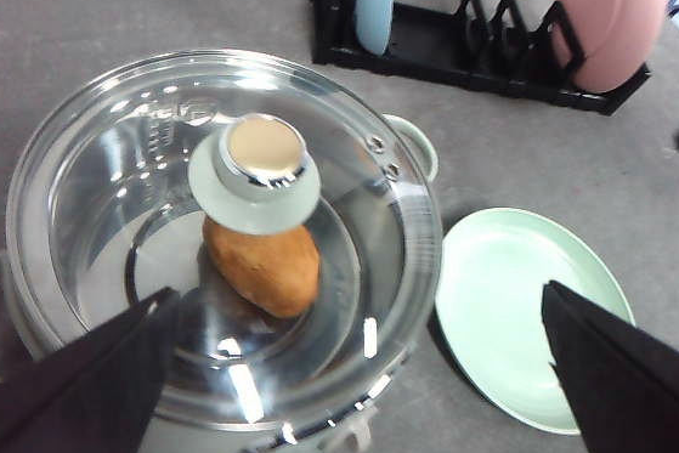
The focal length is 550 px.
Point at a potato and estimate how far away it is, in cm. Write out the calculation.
Position in the image: (271, 270)
Edges: (215, 265), (318, 274)
Span in pixels = √((318 - 215)² + (274 - 265)²) = 103 px
Actual span ≈ 6.9 cm
Distance from the camera = focal length · actual span / span in pixels = 550 · 6.9 / 103 = 36.8 cm
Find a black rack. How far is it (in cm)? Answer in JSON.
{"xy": [463, 50], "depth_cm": 69.9}
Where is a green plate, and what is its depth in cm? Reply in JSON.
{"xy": [503, 254], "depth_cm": 54.7}
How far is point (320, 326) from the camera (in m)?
0.41
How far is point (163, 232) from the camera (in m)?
0.41
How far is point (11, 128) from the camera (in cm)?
45.7
